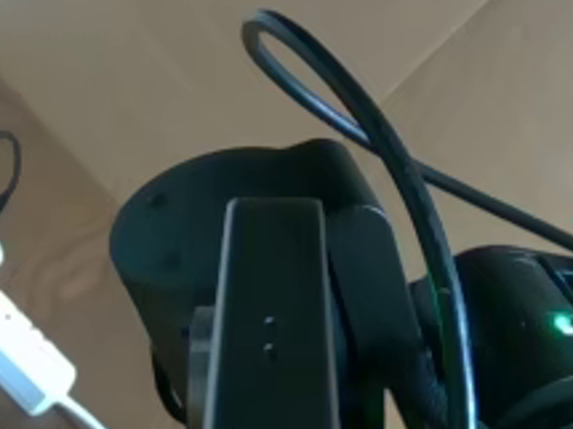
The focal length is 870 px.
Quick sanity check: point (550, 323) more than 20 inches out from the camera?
no
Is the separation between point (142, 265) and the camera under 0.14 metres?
no
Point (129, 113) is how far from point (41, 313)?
344 millimetres
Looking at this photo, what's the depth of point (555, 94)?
931 millimetres
